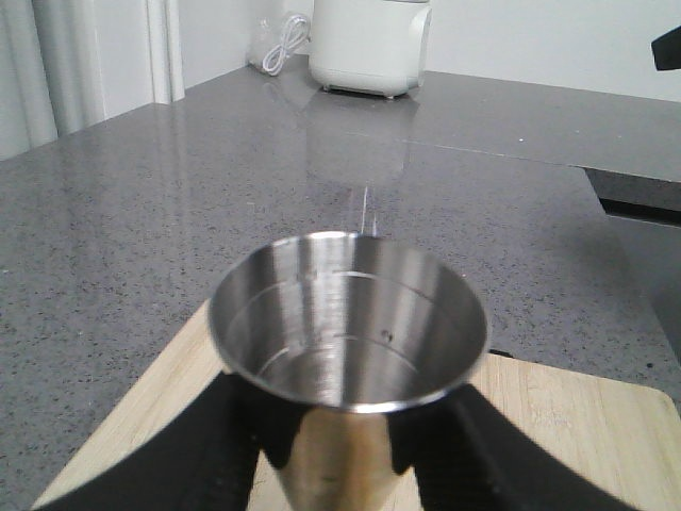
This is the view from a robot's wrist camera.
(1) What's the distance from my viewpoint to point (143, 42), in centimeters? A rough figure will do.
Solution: 75 centimeters.
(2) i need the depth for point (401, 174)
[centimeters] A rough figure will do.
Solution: 62 centimeters.
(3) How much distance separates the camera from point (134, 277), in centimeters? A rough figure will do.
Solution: 38 centimeters.
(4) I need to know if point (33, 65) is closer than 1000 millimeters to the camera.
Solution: Yes.
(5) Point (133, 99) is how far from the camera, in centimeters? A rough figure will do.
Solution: 76 centimeters.
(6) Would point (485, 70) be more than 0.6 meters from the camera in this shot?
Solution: Yes.
